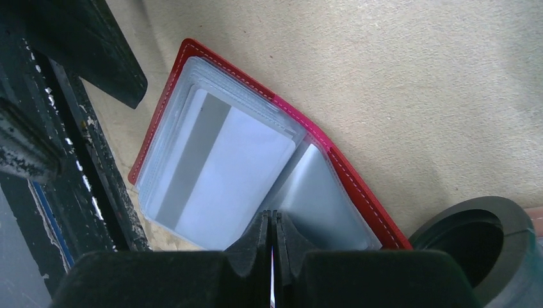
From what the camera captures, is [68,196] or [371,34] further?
[68,196]

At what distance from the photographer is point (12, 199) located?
255 mm

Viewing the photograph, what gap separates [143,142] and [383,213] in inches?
5.86

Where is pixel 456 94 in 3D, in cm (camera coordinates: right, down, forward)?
(7.7, -2.7, 11.8)

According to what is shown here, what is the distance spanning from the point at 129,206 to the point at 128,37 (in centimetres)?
12.1

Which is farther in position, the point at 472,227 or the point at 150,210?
the point at 150,210

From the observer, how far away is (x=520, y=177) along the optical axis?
4.55 inches

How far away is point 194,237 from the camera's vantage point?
0.526 ft

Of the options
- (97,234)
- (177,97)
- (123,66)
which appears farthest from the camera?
(97,234)

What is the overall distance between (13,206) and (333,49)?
315 mm

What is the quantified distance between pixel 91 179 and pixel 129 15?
0.427ft

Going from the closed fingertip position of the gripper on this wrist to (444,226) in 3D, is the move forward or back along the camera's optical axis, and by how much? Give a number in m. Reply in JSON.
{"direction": "back", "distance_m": 0.040}

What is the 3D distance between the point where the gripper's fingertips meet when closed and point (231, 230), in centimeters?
2.5

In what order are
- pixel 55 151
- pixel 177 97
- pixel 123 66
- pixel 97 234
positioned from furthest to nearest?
pixel 97 234
pixel 177 97
pixel 123 66
pixel 55 151

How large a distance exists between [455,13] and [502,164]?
2.59 inches

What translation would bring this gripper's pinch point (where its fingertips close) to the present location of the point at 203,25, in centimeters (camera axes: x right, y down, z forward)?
(-3.8, -10.9, 0.8)

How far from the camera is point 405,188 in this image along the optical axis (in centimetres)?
13.3

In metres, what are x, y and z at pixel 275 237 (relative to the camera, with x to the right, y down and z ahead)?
(-0.001, 0.030, 0.103)

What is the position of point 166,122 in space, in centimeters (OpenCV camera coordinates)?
(-5.9, -1.8, 14.9)

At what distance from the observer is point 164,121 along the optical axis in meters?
0.15

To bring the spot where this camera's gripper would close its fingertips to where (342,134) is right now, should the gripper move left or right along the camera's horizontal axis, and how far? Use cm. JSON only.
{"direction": "right", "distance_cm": 3.6}

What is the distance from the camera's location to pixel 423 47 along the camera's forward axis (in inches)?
4.66

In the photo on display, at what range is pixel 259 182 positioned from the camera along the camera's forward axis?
14.1cm

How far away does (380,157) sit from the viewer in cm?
13.5

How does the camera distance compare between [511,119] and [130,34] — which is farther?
[130,34]

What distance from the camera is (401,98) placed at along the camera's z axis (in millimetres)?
126

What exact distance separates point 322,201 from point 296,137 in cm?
3.3
